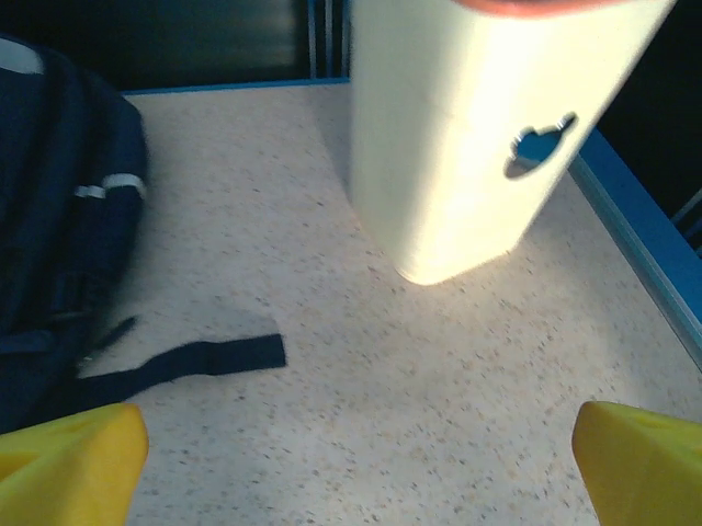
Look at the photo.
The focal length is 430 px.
What's the range from the camera to the bag at (x=55, y=197)? A rough figure will do. 289 millimetres
Find the real distance, not the image one, between the bag at (x=55, y=197) and point (x=40, y=66). A rough figure will do. 121 millimetres
Find the difference in distance from the camera, point (x=60, y=412) versus point (x=48, y=433). A rough figure will do. 179 millimetres
please estimate depth for point (x=40, y=66)
A rough figure will do. 327 millimetres
